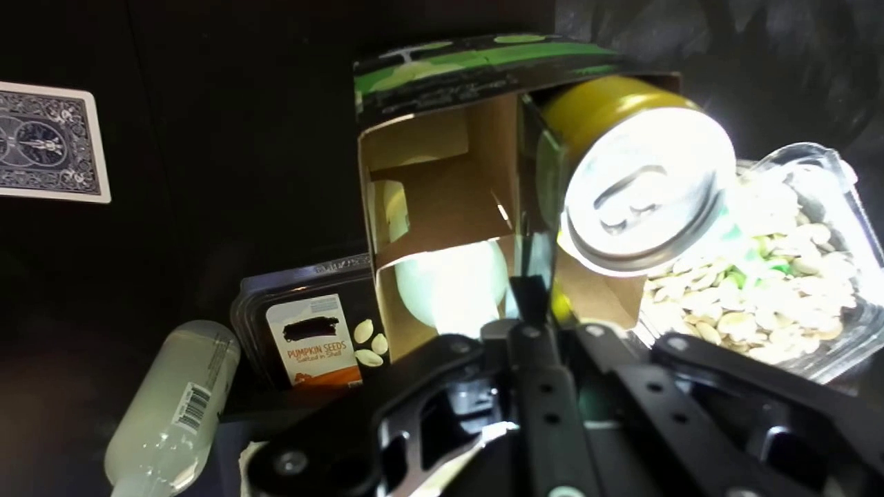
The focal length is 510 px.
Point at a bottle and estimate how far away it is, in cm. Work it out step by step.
Pixel: (176, 407)
Endpoints: (136, 393), (214, 436)
Size in pixels = sqrt((214 - 136)**2 + (436 - 393)**2) = 89 px
True size ~ 5.0 cm
Depth = focal length * true size / size in pixels = 510 * 5.0 / 89 = 28.7 cm
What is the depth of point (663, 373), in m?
0.10
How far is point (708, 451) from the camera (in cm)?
7.8
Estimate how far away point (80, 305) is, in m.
0.33
